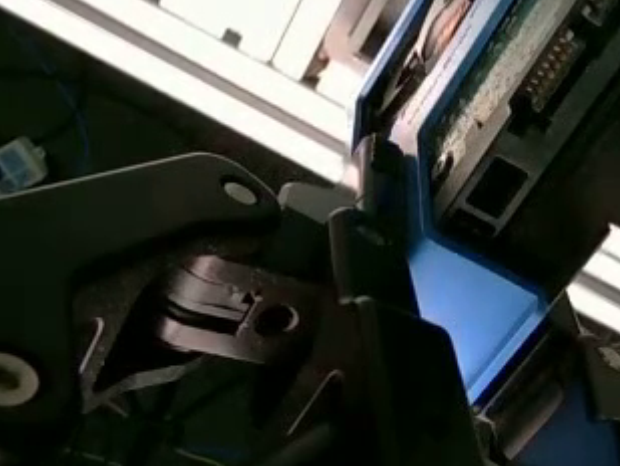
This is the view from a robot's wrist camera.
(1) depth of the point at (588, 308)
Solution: 0.410 m
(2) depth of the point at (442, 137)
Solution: 0.153 m
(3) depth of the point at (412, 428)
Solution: 0.080 m
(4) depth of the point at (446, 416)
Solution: 0.084 m
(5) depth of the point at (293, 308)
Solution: 0.110 m
